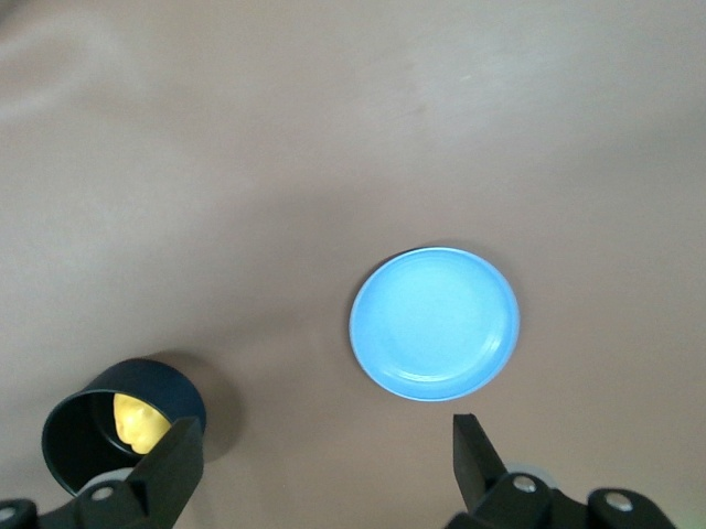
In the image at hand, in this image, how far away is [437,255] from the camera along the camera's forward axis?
19.50 inches

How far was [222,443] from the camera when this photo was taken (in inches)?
23.04

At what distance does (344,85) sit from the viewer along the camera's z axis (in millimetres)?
463

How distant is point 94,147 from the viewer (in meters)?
0.489

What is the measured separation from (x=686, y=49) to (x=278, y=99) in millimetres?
434

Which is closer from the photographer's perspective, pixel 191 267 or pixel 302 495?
pixel 191 267

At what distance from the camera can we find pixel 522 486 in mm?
101

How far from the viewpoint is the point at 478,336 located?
1.708 ft

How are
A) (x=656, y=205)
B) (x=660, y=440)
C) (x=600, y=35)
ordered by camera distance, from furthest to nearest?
(x=660, y=440)
(x=656, y=205)
(x=600, y=35)

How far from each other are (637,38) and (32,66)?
652mm

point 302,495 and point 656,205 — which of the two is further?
point 302,495

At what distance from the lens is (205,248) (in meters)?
0.515

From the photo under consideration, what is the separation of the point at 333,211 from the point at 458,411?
0.307m

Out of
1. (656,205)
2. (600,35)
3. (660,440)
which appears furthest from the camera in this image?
(660,440)

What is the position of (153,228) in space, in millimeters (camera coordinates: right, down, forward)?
(-243, -45, 511)

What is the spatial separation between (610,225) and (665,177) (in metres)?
0.076

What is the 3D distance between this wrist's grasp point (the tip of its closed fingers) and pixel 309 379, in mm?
404

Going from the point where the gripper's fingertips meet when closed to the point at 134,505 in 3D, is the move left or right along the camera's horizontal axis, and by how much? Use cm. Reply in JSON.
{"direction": "left", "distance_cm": 4.1}

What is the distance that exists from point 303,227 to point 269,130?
0.116 metres

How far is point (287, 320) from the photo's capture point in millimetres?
535

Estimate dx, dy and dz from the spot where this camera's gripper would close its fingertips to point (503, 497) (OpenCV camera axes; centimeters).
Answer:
(4.5, -0.6, -6.5)

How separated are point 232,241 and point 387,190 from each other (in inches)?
7.67

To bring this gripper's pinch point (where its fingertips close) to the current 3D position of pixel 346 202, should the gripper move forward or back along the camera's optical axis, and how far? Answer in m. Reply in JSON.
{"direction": "forward", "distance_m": 0.332}

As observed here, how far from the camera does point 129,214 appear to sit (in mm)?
508

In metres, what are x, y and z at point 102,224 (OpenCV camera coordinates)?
(-0.306, -0.051, 0.511)

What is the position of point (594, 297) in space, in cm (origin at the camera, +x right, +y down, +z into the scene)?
(28.9, 3.7, 51.5)

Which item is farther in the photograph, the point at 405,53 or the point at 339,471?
the point at 339,471
